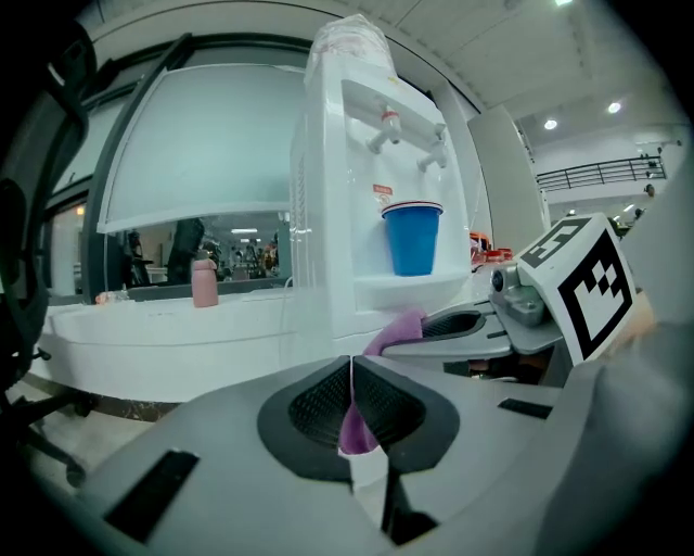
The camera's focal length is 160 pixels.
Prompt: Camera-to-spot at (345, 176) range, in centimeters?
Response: 15.5 cm.

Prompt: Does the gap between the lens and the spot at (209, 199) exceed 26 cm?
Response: Yes.

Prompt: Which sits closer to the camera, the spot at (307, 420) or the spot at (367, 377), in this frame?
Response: The spot at (307, 420).

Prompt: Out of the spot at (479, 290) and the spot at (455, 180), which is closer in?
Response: The spot at (455, 180).

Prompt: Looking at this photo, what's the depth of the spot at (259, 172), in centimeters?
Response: 68.5 cm.

